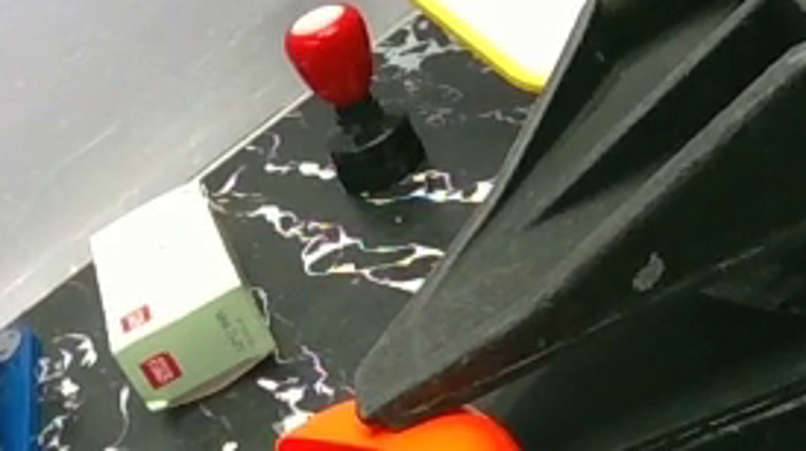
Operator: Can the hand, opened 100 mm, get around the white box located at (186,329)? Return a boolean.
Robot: True
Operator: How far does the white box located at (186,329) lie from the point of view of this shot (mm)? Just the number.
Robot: 430
